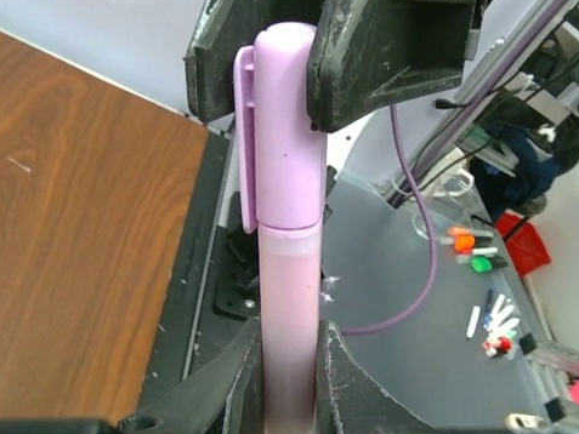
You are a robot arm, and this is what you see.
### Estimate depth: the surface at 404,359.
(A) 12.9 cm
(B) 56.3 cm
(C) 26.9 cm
B

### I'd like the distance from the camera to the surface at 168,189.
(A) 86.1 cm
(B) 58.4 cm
B

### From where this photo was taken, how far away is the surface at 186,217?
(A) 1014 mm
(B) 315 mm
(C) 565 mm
C

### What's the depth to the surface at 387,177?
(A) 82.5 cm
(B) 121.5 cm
A

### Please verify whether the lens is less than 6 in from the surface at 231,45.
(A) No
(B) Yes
B

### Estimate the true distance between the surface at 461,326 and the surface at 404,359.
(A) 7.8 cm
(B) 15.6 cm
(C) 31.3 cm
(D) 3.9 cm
B

